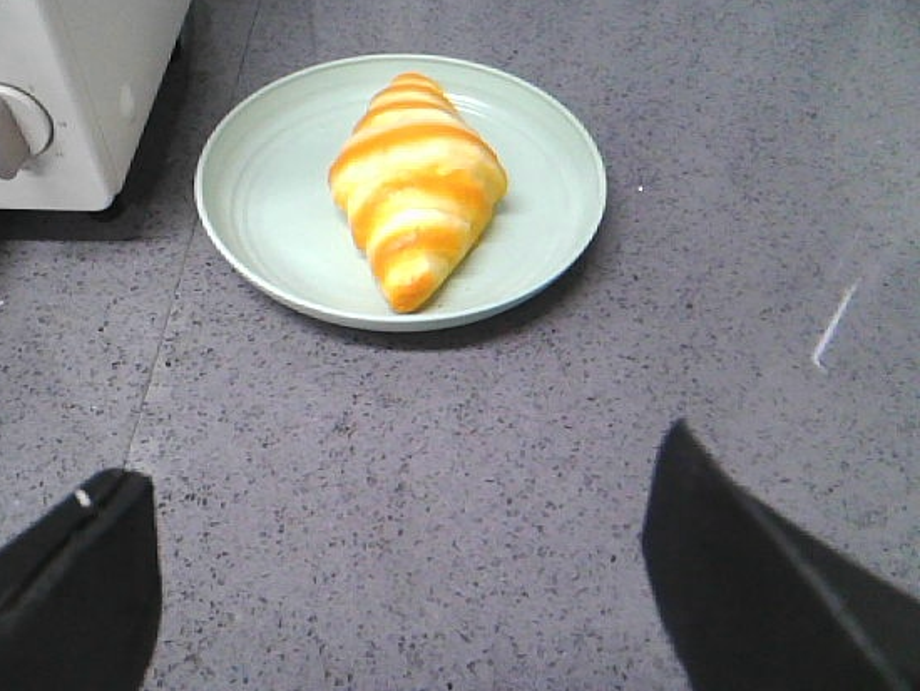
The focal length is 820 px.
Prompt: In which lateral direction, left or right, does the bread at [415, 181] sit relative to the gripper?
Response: right

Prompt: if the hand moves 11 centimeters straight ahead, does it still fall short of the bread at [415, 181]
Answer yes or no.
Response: yes

